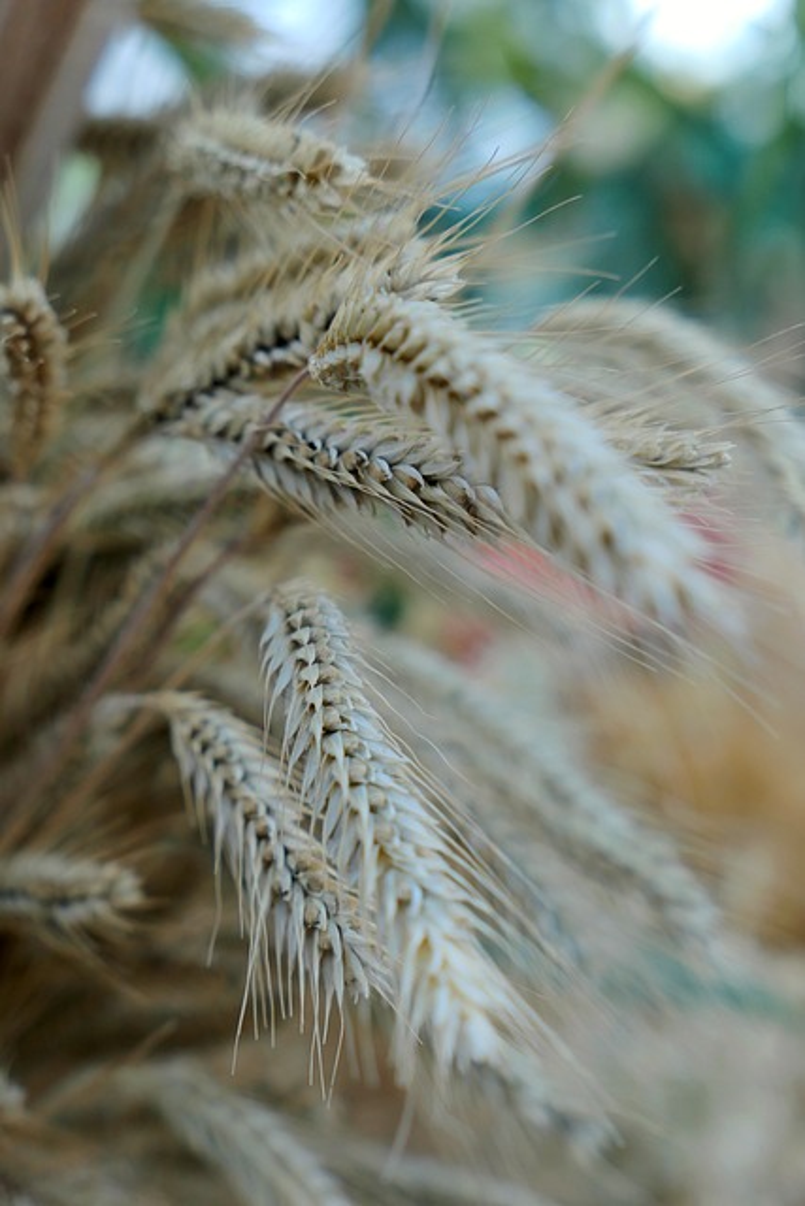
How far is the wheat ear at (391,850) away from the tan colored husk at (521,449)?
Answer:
I get 7 cm.
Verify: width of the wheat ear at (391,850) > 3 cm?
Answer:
No
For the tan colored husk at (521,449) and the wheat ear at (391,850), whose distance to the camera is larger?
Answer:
The wheat ear is the farther one.
